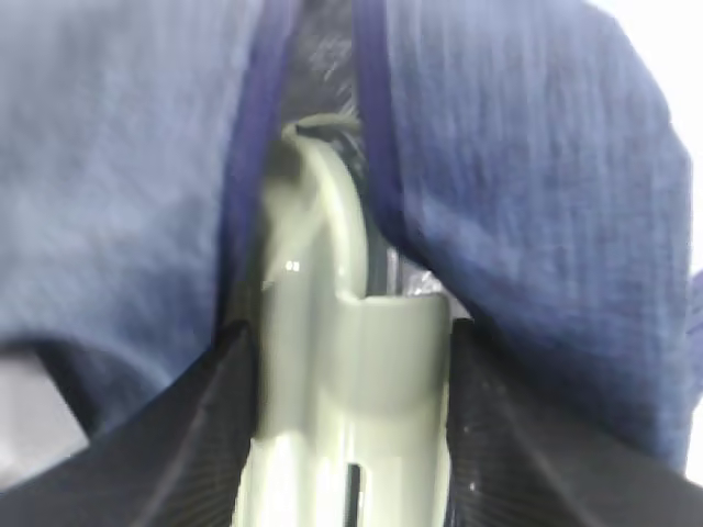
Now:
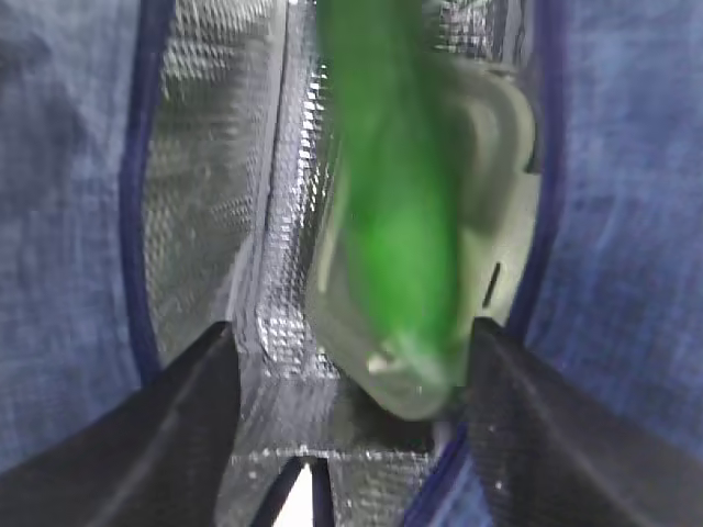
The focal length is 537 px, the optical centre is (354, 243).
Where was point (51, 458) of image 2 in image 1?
on the gripper
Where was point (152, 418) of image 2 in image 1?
on the gripper
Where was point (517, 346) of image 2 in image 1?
on the gripper
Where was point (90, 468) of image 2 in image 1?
on the gripper
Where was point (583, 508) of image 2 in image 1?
on the gripper
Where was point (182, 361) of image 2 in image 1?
on the gripper
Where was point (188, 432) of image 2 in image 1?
on the gripper
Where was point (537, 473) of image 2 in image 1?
on the gripper
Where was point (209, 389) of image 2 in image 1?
on the gripper
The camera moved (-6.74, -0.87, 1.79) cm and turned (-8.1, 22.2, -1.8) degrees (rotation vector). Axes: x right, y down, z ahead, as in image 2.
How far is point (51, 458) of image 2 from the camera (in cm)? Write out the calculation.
Same point in image 1: it moves with the camera, so can't triangulate
Estimated depth: about 7.1 cm
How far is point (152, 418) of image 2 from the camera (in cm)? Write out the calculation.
Same point in image 1: it moves with the camera, so can't triangulate
Estimated depth: about 8.1 cm
